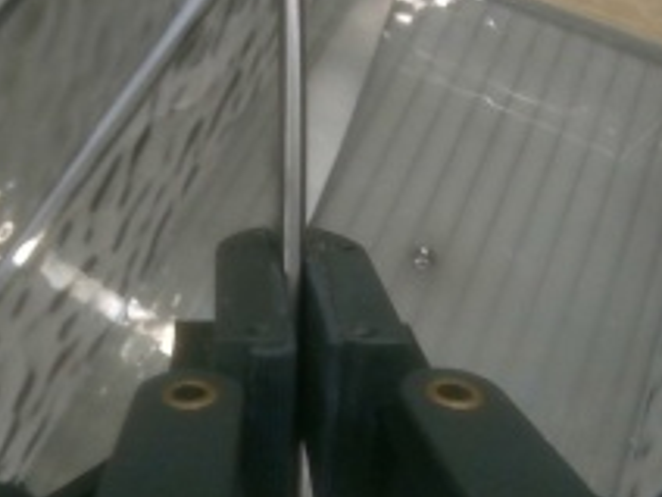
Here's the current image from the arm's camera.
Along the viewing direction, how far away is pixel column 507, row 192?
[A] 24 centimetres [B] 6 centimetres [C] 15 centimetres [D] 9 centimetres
[A]
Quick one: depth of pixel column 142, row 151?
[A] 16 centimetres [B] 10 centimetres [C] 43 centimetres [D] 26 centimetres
[A]
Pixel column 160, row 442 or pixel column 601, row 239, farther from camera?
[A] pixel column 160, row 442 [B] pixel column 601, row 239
[B]
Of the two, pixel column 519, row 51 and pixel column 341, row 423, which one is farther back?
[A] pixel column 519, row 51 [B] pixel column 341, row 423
[A]
